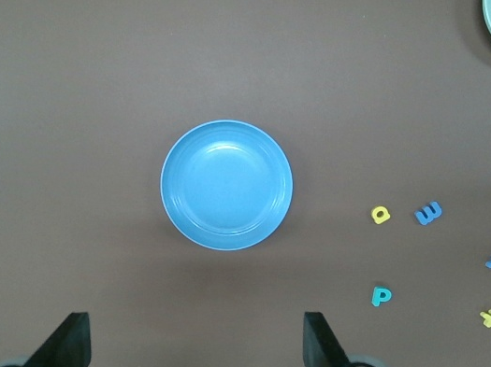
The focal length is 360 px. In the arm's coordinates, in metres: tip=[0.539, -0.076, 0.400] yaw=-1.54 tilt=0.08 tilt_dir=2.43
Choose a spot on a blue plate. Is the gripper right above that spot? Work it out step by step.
Blue plate: pixel (227, 178)
Where the gripper would land: (228, 185)
Offset right in the image ~ 0.000 m
Offset up in the image ~ 0.011 m
Image right, in the arm's axes = (cos(yaw), sin(yaw)) = (cos(-1.54), sin(-1.54)) = (0.031, -1.000)
Image up, in the arm's axes = (-sin(yaw), cos(yaw)) = (1.000, 0.031)
Move = offset right * image right + offset up * image up = 0.000 * (0.031, -1.000) + 0.011 * (1.000, 0.031) = (0.011, 0.000) m
Goal = tip + move = (0.539, -0.076) + (0.011, 0.000) = (0.550, -0.076) m
Distance to move = sqrt(0.011**2 + 0.000**2) = 0.011 m
Lined up (within 0.02 m)? 0.011 < 0.02, so yes
